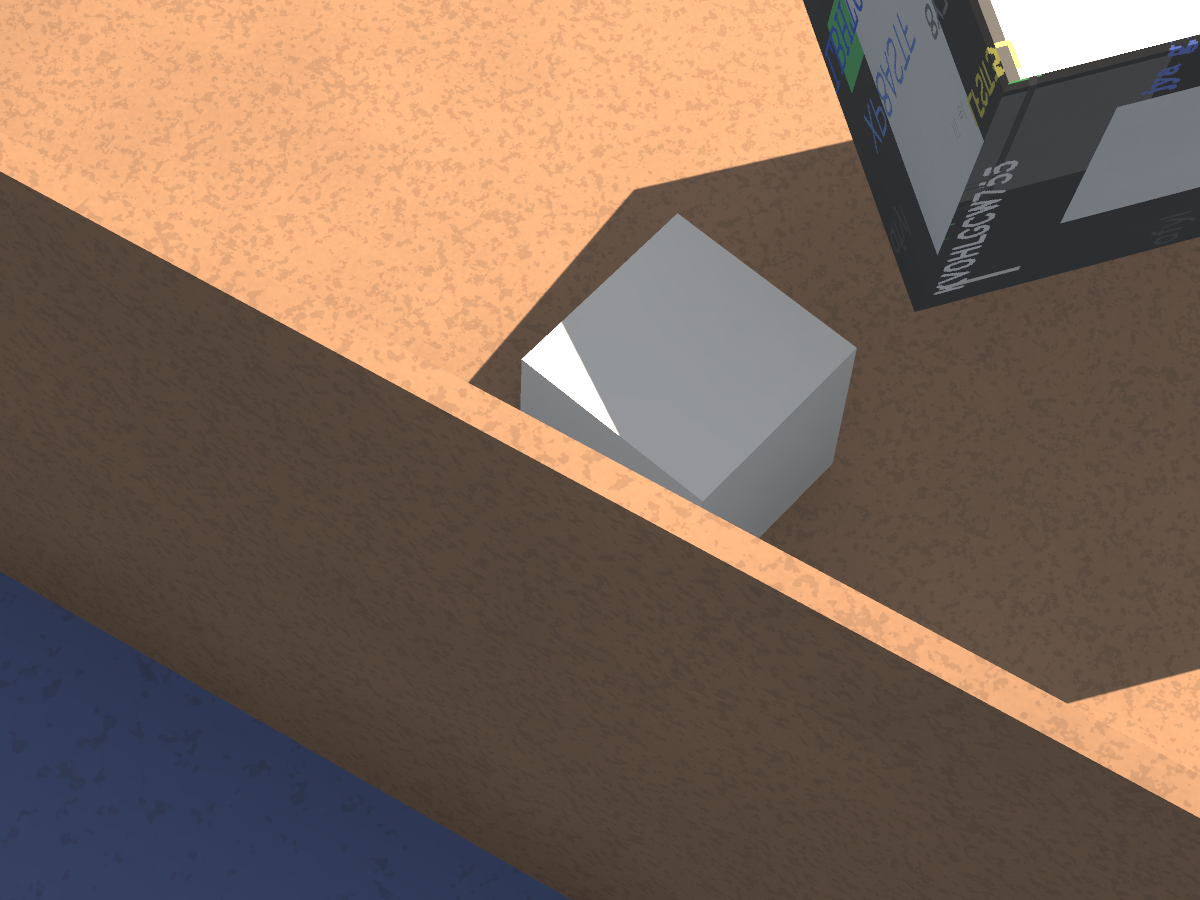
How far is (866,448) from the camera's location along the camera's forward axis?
1.539 ft

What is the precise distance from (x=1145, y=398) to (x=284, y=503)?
158 millimetres

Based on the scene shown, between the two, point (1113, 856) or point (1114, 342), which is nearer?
point (1113, 856)

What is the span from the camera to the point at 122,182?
0.488m

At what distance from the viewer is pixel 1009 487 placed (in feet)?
1.531

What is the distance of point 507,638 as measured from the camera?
374 mm

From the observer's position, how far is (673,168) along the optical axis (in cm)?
49.3

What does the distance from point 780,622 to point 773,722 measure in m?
0.024

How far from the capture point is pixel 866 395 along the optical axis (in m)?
0.474

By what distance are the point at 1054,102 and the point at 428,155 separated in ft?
0.448

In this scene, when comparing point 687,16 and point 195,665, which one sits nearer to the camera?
point 195,665

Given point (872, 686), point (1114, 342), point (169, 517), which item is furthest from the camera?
point (1114, 342)

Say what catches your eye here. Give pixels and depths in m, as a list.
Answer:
- cube (697,379): 0.434 m

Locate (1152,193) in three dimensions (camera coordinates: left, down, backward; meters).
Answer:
(-0.077, -0.036, -0.428)

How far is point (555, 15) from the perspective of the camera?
0.507 m

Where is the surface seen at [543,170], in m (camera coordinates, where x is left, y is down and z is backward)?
(0.009, -0.045, -0.492)

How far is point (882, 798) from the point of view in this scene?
0.352 m
